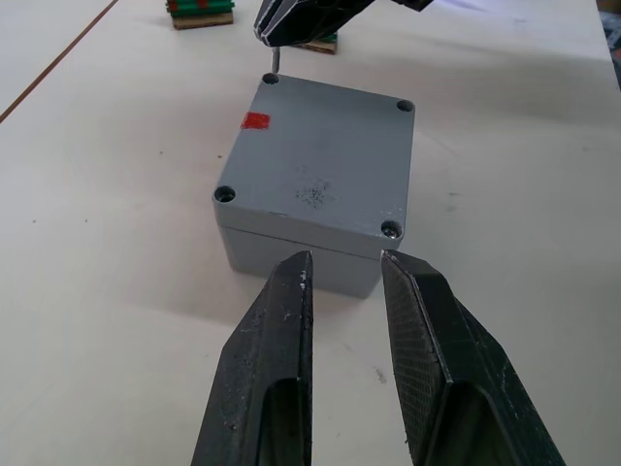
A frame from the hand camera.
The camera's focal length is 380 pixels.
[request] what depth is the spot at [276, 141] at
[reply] 156 mm
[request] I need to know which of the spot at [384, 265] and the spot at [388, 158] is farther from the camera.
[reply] the spot at [388, 158]
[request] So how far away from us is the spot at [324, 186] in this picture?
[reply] 145 mm
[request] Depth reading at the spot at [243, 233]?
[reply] 153 mm
